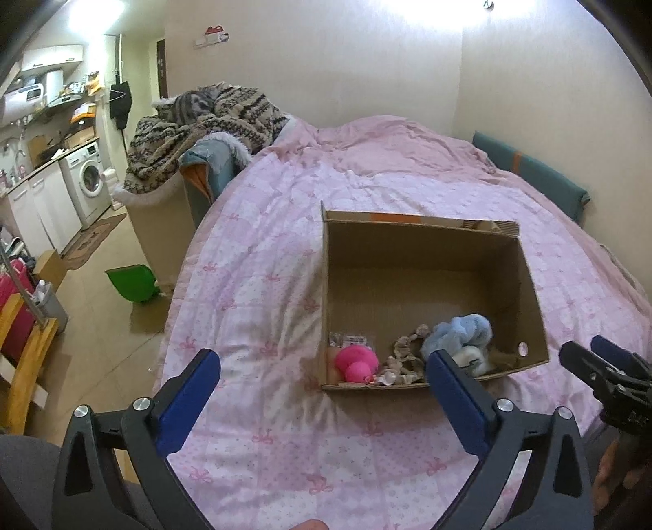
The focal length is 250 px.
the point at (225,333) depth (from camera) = 33 cm
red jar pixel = not in frame
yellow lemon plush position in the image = not found
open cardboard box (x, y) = (428,261)
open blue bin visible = no
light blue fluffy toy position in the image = (458,332)
